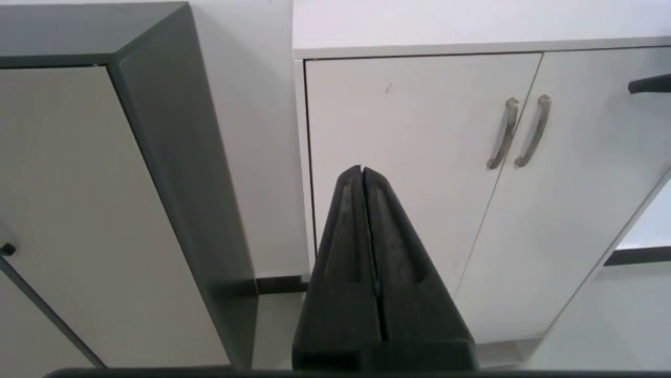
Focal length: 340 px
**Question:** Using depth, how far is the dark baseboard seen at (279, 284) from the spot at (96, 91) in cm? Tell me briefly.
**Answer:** The distance is about 55 centimetres.

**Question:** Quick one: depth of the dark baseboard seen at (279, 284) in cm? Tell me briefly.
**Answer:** Around 72 centimetres.

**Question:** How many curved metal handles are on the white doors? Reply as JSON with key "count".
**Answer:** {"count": 2}

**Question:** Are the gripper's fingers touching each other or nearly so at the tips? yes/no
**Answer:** Yes, the tips are together or nearly so.

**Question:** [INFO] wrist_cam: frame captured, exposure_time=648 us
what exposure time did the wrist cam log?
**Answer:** 648 us

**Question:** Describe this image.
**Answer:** A wrist-camera view of black gripper fingers in front of white double-door storage, with a grey-framed unit to the left and a pale floor below.

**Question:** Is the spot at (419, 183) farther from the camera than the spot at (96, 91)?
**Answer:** yes

